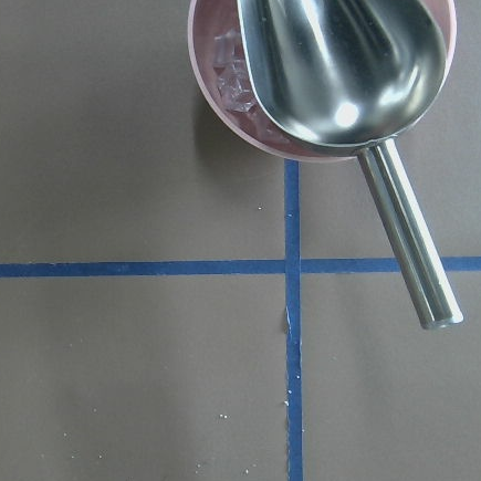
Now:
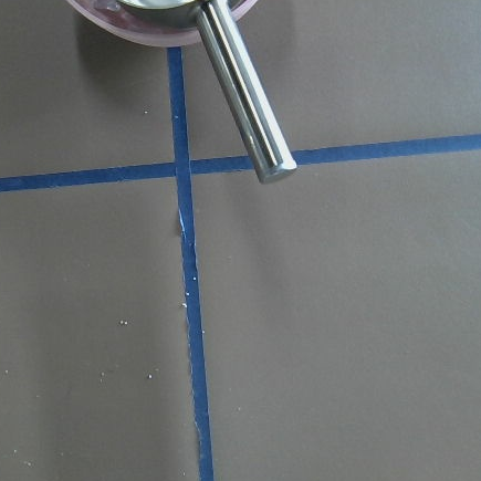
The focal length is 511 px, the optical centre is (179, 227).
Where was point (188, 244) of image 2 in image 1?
[293, 342]
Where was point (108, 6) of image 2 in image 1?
[239, 108]
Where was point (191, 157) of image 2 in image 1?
[302, 256]
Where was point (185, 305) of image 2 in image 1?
[286, 403]
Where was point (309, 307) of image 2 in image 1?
[410, 413]
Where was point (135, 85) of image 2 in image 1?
[250, 180]
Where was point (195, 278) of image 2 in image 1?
[298, 376]
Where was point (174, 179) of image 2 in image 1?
[283, 277]
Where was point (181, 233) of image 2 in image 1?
[287, 331]
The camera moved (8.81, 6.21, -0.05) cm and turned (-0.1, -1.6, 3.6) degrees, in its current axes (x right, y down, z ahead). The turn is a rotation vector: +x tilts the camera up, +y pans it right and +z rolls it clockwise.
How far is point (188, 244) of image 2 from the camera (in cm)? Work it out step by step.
Same point in image 1: (293, 342)
Lens distortion: small
Without the rotation = (293, 342) rotated by (0.1, 1.6, -3.6) degrees = (315, 334)
Shift in x = 315 - 188 = 127 px
Pixels from centre = 315 - 179 = 136 px
Depth = (focal length * move right - pixels from centre * move ahead) / shift = (511 * 8.81 - 136 * (-0.05)) / 127 = (4501.91 - (-6.8)) / 127 = 4508.71 / 127 = 35.5 cm
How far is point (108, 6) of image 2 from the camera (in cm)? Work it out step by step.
Same point in image 1: (239, 108)
Lens distortion: small
Without the rotation = (239, 108) rotated by (0.1, 1.6, -3.6) degrees = (246, 103)
Shift in x = 246 - 108 = 138 px
Pixels from centre = 246 - 179 = 67 px
Depth = (focal length * move right - pixels from centre * move ahead) / shift = (511 * 8.81 - 67 * (-0.05)) / 138 = (4501.91 - (-3.35)) / 138 = 4505.26 / 138 = 32.6 cm
